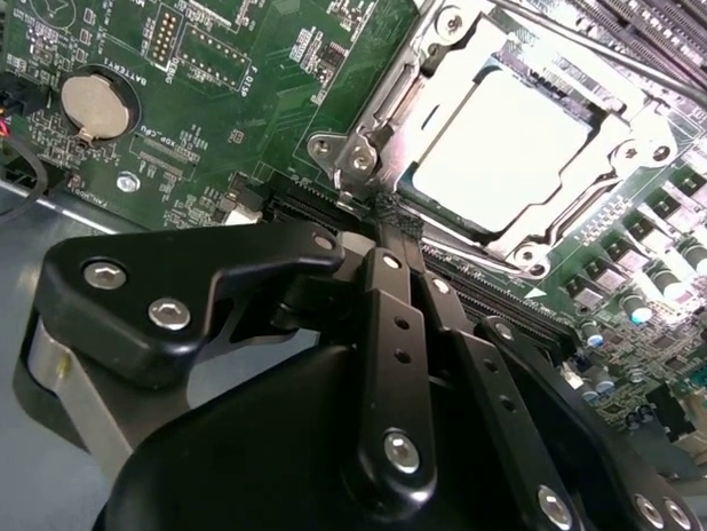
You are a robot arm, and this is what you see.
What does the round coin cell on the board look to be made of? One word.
Metal
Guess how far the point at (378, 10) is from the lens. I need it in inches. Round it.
5
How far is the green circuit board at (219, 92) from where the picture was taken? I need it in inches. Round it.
5
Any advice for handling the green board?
Ground yourself first and hold it by the edges, keeping off the components.
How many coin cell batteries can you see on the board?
Just one
